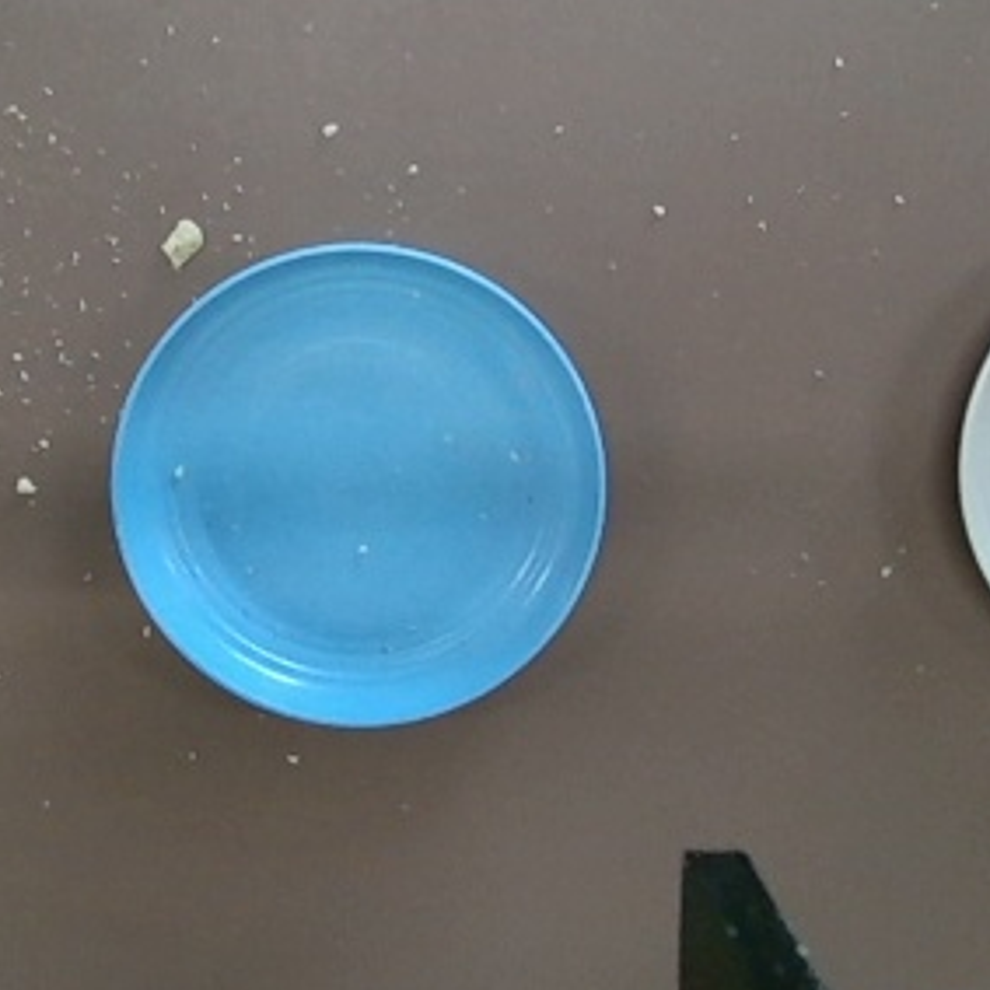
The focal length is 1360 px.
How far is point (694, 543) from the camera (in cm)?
56.8
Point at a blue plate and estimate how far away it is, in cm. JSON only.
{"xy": [355, 460], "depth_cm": 55.9}
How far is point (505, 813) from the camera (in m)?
0.584
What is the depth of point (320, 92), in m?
0.544
